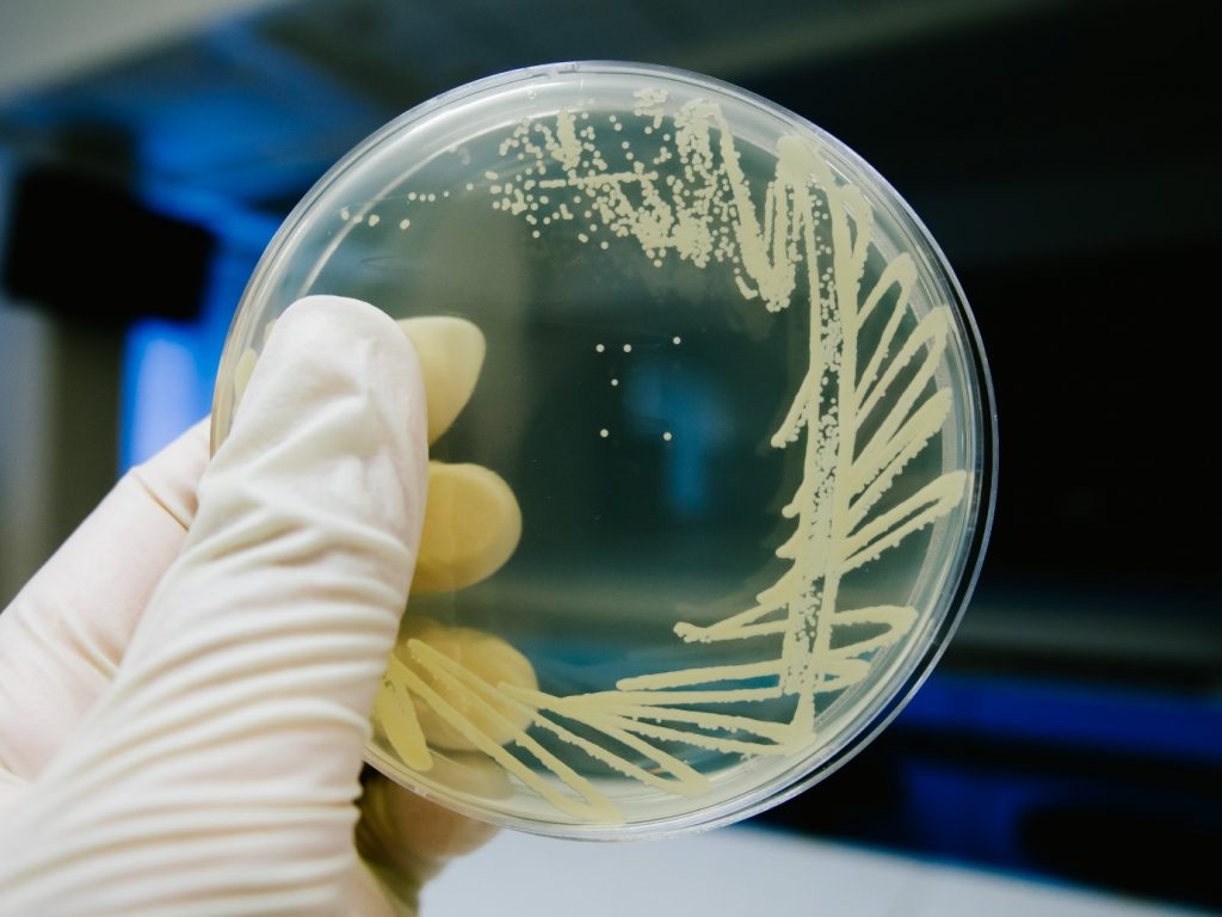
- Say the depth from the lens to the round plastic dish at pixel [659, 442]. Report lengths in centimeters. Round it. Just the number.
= 13
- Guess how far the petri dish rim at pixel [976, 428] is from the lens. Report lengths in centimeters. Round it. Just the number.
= 13
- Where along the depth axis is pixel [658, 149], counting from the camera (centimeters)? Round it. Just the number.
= 13
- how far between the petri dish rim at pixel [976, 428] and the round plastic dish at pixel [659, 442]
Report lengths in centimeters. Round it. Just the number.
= 4
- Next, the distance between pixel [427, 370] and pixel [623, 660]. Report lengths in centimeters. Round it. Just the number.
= 4
